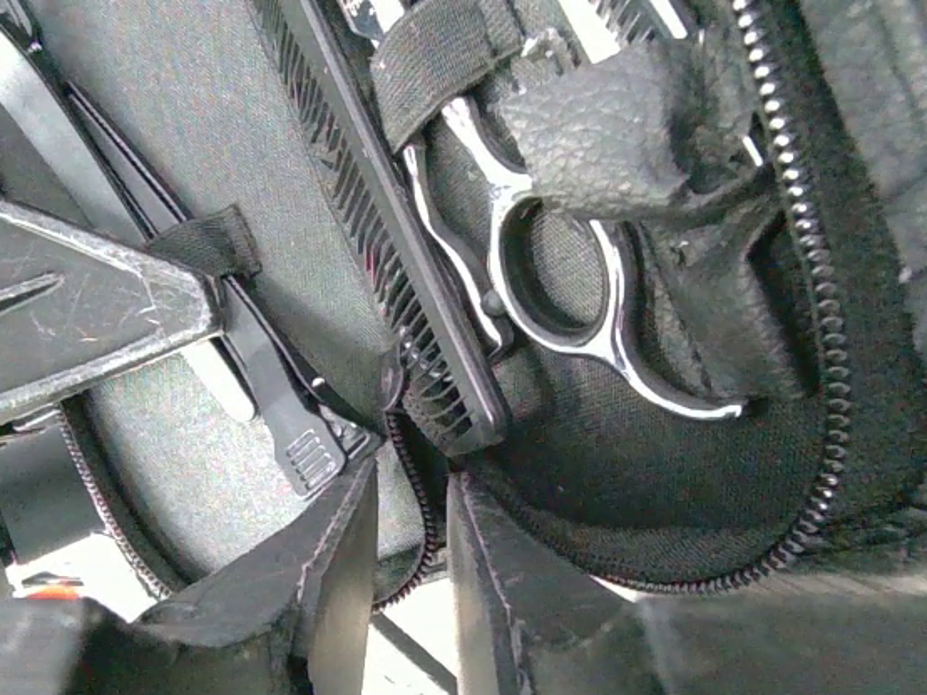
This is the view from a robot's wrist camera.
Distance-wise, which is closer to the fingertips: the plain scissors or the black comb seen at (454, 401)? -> the black comb
